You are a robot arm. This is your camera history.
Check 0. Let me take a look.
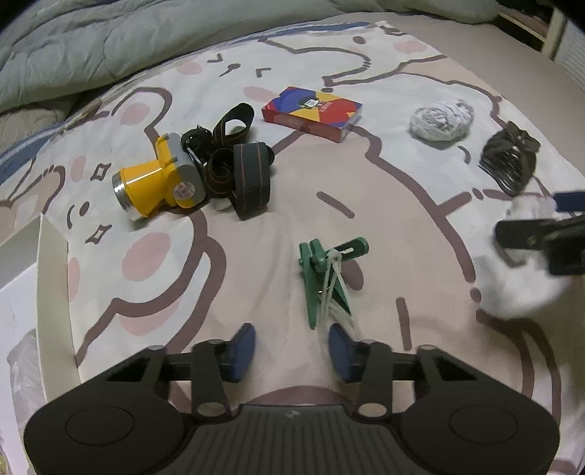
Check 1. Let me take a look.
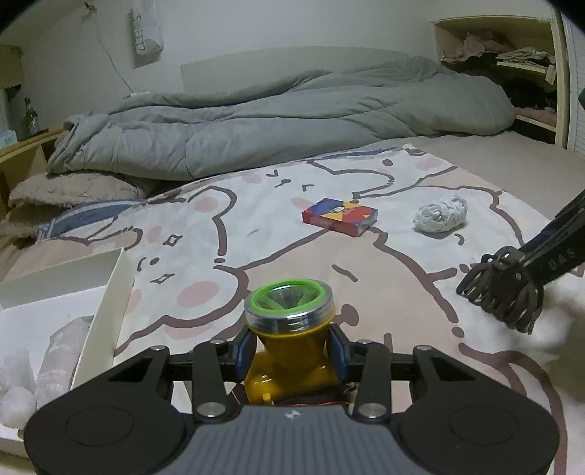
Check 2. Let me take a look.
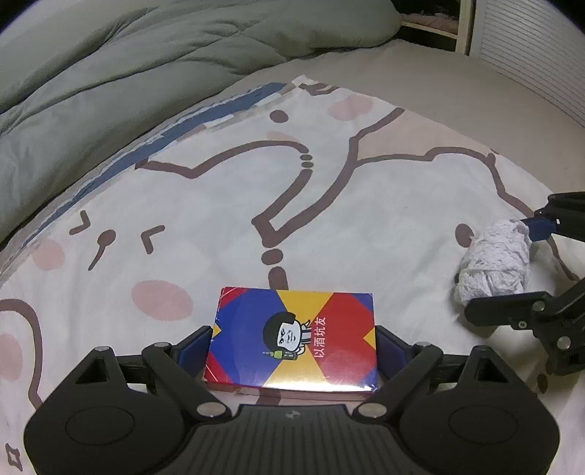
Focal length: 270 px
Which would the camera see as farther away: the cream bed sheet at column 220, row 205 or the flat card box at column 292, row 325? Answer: cream bed sheet
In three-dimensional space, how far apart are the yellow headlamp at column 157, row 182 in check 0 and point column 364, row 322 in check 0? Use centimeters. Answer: 18.5
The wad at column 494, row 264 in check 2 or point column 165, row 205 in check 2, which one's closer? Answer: wad at column 494, row 264 in check 2
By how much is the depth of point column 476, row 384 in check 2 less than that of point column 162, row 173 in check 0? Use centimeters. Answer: 12.4
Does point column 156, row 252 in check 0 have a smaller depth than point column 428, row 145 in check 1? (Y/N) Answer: Y.
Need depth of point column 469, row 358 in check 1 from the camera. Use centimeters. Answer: 16.9
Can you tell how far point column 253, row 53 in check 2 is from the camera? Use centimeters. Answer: 43.9
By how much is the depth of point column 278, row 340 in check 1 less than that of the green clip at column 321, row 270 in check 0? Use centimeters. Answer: 2.9
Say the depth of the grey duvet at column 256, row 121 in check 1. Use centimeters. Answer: 68.1
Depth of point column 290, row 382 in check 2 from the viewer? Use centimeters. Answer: 12.1
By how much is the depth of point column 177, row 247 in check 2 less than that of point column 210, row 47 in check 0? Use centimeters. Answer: 20.0
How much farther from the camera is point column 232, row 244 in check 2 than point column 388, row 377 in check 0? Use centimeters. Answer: 11.5
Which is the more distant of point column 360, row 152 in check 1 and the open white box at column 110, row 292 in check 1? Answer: point column 360, row 152 in check 1
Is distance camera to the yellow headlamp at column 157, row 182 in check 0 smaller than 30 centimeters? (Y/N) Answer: Y.
